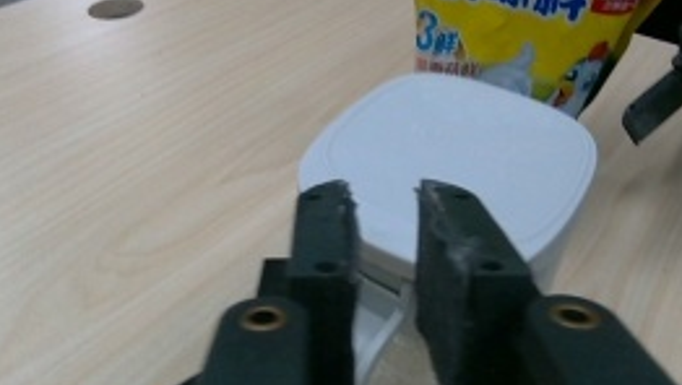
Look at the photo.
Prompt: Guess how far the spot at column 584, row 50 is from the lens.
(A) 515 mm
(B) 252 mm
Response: B

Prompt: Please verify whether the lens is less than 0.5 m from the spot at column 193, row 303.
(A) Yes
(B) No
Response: A

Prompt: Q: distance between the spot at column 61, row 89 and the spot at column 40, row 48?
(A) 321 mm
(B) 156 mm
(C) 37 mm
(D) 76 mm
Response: D

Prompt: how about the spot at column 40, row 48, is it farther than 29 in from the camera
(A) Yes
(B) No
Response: B

